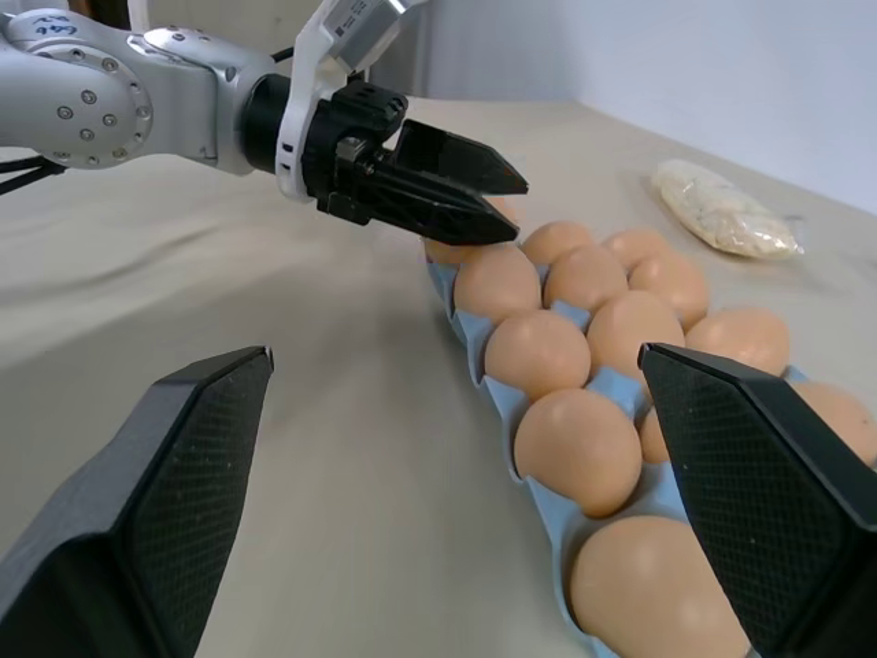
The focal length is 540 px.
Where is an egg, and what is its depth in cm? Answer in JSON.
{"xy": [577, 444], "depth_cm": 17.1}
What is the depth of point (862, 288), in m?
0.396
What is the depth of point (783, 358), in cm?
23.3
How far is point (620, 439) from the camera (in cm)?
17.4
